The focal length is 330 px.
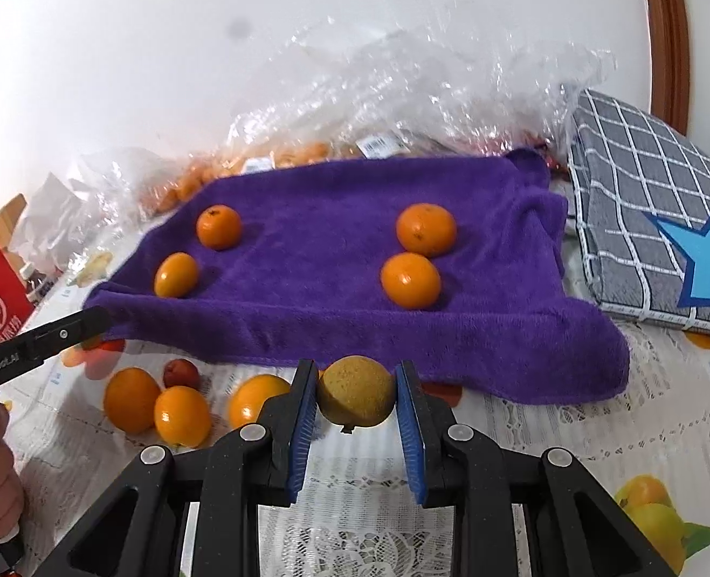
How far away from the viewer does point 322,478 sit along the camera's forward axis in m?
0.132

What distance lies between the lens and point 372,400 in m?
0.102

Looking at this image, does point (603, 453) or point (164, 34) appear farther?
point (164, 34)

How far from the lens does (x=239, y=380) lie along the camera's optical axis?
0.182 m

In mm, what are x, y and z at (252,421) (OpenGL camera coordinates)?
(-46, -59, -134)

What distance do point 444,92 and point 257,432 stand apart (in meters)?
0.384

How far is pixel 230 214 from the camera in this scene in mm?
281

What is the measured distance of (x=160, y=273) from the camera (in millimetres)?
234

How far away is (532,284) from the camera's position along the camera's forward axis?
167mm

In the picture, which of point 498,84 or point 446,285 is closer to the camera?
point 446,285

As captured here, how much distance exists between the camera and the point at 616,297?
14.9 centimetres

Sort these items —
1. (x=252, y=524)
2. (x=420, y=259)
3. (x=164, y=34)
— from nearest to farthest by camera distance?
(x=252, y=524)
(x=420, y=259)
(x=164, y=34)

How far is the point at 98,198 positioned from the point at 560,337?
534 millimetres

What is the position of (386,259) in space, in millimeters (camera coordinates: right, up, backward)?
(22, 21, -236)

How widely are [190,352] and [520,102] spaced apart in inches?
14.30

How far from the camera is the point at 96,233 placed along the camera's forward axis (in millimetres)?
351

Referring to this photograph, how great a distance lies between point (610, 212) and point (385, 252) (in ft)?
0.625

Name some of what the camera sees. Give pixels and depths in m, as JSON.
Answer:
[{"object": "yellow-brown fruit", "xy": [357, 397], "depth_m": 0.101}]
